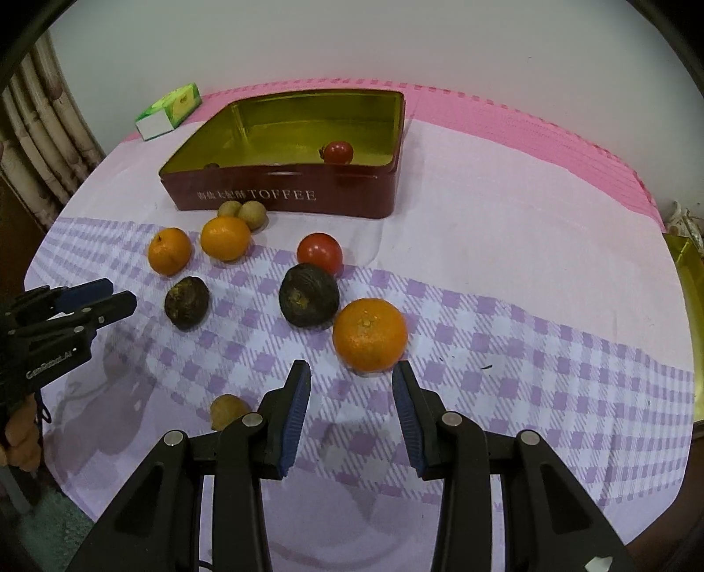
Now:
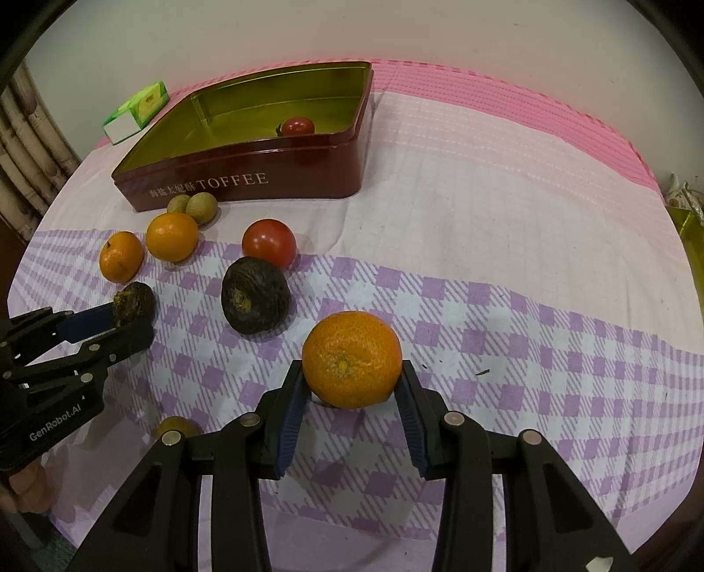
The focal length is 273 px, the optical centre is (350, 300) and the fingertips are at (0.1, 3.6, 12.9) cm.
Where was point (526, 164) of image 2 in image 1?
[531, 195]
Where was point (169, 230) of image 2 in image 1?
[224, 233]
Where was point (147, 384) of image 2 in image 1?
[195, 367]
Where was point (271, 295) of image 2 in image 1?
[327, 297]
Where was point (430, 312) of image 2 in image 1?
[448, 317]
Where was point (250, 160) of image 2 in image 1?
[300, 179]
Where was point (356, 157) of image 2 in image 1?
[392, 186]
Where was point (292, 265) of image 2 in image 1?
[337, 273]
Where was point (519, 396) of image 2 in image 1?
[514, 387]
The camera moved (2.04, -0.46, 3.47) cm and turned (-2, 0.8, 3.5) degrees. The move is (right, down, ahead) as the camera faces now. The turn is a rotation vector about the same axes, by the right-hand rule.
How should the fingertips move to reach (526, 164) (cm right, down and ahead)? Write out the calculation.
Match in image 1: (531, 195)
Lens distortion: too large to triangulate
Depth by eye ~ 18.9 cm
Right of the camera ~ 16.2 cm
Down from the camera ~ -12.5 cm
From the fingertips = (right, down, depth) - fingertips = (16.2, -12.5, 18.9) - (0.1, 3.6, 12.9) = (16.1, -16.1, 6.0) cm
Between the fingers? no
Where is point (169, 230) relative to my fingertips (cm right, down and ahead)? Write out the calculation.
Match in image 1: (224, 233)
Lens distortion: too large to triangulate
Depth by eye ~ 14.4 cm
Right of the camera ~ -11.7 cm
Down from the camera ~ -4.5 cm
From the fingertips = (right, down, depth) - fingertips = (-11.7, -4.5, 14.4) - (0.1, 3.6, 12.9) = (-11.8, -8.1, 1.5) cm
Between the fingers? no
